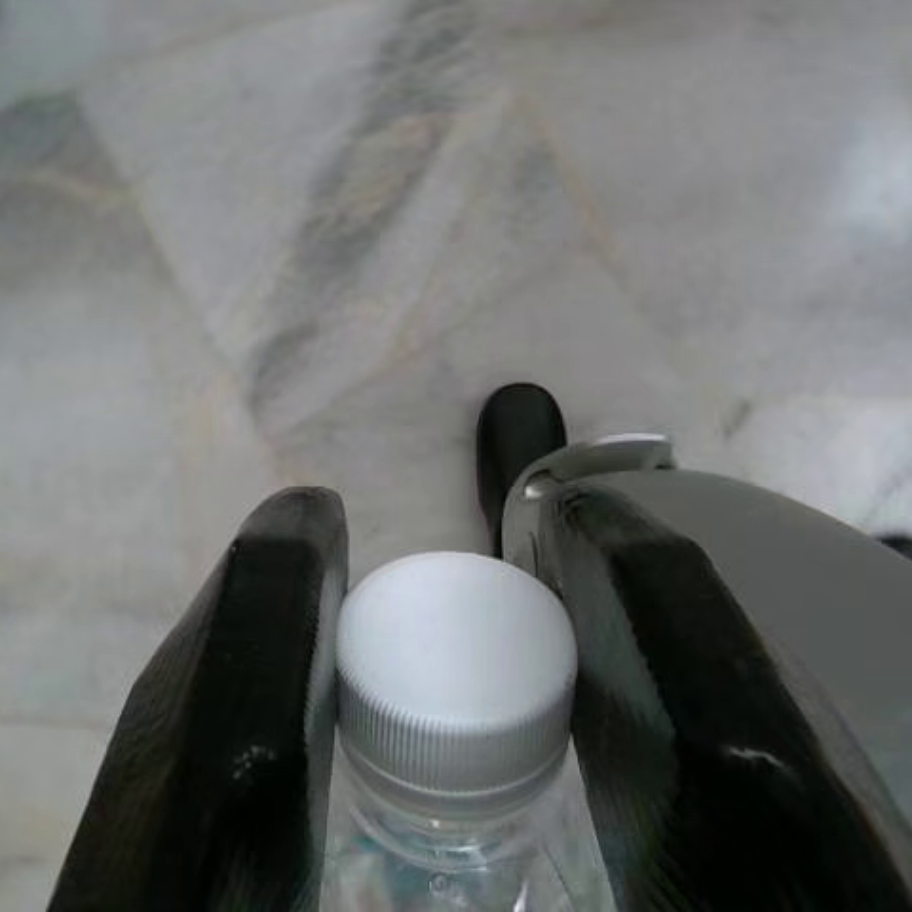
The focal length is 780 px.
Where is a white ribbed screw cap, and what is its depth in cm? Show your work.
Position in the image: (458, 660)
Edge pixels: (457, 553), (457, 812)
Span in pixels = 812 - 553 = 259 px
Physical span ~ 3.0 cm
Distance = focal length * physical span / span in pixels = 780 * 3.0 / 259 = 9.0 cm
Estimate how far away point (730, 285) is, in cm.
60.6
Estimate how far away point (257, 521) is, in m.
0.09
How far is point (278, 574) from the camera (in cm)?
7.9
